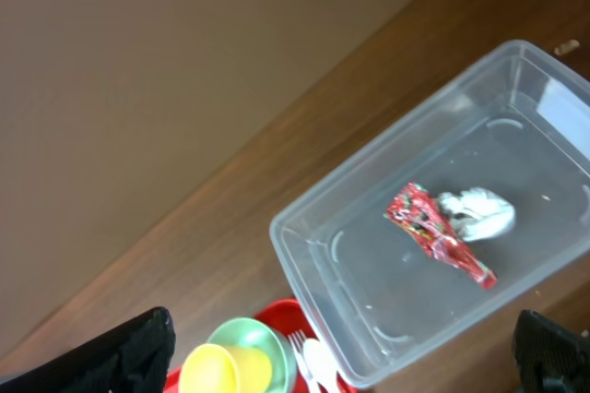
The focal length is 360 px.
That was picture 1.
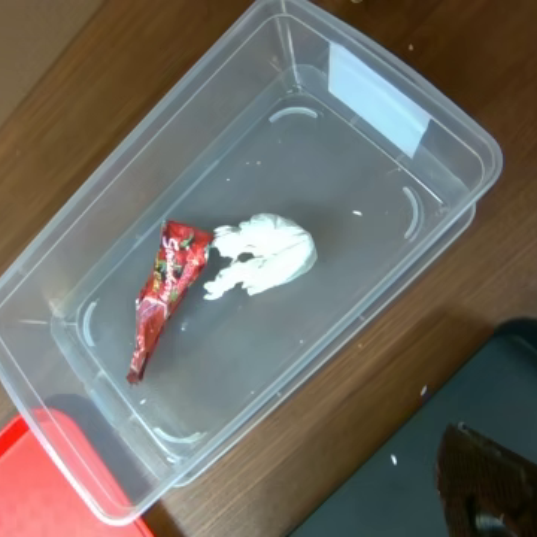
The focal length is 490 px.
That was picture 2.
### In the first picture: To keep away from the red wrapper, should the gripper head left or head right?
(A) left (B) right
A

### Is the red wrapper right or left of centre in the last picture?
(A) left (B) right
A

